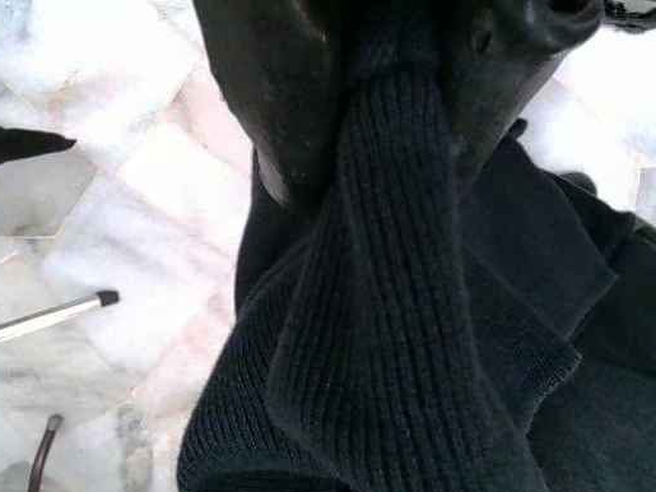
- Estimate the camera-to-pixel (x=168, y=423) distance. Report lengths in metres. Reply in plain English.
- Roughly 0.991 metres.
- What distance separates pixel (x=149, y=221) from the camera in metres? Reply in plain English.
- 0.849 metres from the camera.
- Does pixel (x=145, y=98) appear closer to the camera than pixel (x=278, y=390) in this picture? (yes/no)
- no
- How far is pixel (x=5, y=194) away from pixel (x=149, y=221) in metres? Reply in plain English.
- Around 0.258 metres, point to point.
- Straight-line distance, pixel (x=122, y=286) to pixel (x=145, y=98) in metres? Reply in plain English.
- Somewhere around 0.326 metres.
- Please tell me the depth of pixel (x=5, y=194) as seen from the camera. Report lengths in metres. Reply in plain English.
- Roughly 0.867 metres.
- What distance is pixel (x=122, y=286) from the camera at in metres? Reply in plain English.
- Pixel (x=122, y=286) sits about 0.894 metres away.
